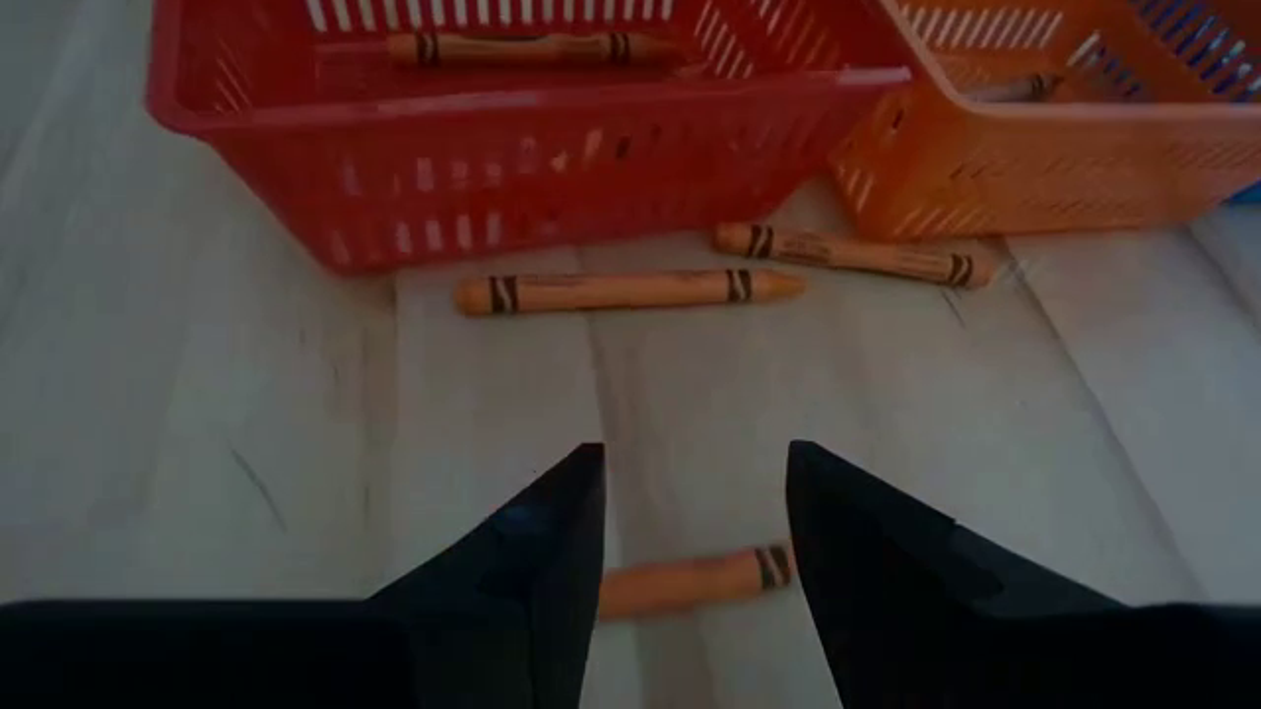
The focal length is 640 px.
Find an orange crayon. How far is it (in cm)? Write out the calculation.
Position in the image: (426, 48)
Endpoints: (389, 51), (678, 48)
Size in pixels = √((678 − 389)² + (51 − 48)²) = 289 px
Physical size ≈ 9.3 cm
Distance from the camera = focal length × physical size / size in pixels = 640 × 9.3 / 289 = 20.6 cm
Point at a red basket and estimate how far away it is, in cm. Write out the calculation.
Position in the image: (418, 166)
Endpoints: (196, 136), (842, 136)
Size in pixels = 842 − 196 = 646 px
Physical size ≈ 13.4 cm
Distance from the camera = focal length × physical size / size in pixels = 640 × 13.4 / 646 = 13.3 cm
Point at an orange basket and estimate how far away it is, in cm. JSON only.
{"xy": [1131, 150], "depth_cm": 16.4}
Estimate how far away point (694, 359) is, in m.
0.161
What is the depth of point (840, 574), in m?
0.083
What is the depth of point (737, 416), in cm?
15.5
